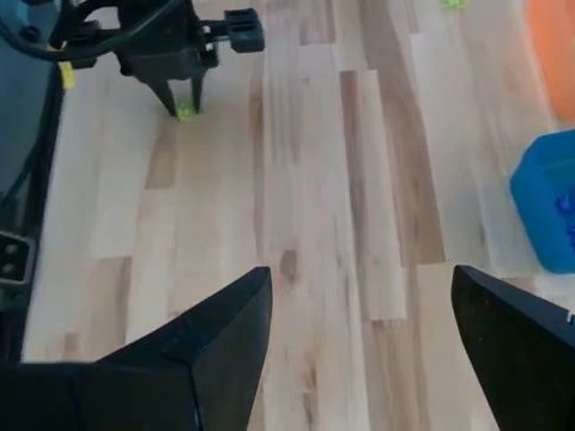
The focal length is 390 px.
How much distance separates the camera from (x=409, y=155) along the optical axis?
403mm

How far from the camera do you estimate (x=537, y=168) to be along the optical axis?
31.8 centimetres

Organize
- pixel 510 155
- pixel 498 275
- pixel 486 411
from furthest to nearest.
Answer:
pixel 510 155 > pixel 498 275 > pixel 486 411

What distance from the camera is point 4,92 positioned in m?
0.488

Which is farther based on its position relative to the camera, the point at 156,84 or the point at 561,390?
the point at 156,84

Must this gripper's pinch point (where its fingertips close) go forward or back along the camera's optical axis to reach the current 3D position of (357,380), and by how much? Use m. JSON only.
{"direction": "forward", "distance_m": 0.235}

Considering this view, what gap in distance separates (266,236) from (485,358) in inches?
12.48

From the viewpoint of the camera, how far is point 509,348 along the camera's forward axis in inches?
2.87

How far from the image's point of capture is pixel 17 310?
39.8cm

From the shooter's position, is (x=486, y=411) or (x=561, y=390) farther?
(x=486, y=411)

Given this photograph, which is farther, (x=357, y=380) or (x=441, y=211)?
(x=441, y=211)

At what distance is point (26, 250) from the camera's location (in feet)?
1.306

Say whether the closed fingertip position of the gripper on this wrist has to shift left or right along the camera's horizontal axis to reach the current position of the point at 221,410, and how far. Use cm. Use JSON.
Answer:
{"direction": "left", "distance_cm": 3.5}

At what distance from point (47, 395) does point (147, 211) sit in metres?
0.397

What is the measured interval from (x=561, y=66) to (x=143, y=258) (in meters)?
0.479

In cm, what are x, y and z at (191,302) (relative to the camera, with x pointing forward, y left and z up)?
(38.1, 9.0, -8.3)

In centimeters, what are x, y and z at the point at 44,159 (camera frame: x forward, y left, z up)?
(44.8, 26.0, 6.0)

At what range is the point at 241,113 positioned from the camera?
1.445ft

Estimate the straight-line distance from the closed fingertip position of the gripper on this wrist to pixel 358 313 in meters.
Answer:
0.266

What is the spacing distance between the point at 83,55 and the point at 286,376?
0.331 m

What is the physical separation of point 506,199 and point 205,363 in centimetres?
39.4

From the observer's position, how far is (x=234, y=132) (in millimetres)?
434

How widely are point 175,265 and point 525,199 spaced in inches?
13.60

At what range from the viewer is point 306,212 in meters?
0.396

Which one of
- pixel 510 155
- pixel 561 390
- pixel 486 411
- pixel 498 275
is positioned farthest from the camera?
pixel 510 155

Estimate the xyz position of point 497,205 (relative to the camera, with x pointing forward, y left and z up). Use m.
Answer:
(0.375, -0.215, 0.010)

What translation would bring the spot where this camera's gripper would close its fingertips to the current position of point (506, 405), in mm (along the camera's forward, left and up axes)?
(-32, -22, -21)
